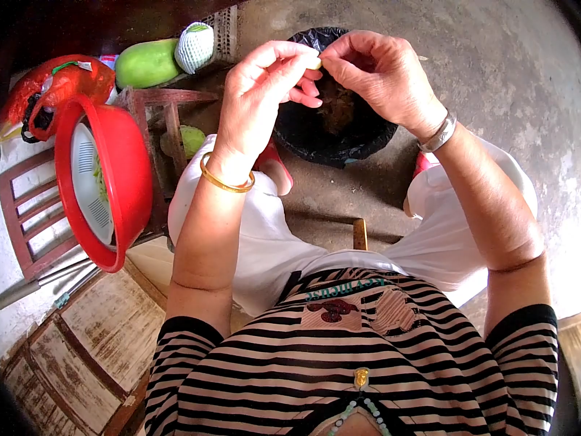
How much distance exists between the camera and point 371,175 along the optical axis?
66.3 cm

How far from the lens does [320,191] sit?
0.745 meters

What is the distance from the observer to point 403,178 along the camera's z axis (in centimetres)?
63.7

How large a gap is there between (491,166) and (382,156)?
1.667ft

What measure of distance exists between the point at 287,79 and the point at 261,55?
0.108 ft

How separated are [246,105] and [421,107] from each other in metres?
0.144

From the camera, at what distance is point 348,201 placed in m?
0.729

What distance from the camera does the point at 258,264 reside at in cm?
36.9

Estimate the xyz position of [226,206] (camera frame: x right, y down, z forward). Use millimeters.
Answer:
(-67, -12, 230)

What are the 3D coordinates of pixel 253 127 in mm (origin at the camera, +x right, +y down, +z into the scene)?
(-32, -76, 174)

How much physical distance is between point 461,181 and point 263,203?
323mm

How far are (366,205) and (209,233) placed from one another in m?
0.589

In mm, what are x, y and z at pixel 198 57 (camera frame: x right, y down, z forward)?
(-276, -464, 485)

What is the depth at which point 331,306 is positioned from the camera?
232 mm

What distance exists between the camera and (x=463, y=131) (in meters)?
0.147

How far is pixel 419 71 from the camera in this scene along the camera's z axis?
0.442 feet

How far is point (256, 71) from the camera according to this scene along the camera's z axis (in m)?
0.161

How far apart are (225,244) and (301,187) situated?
1.748 ft
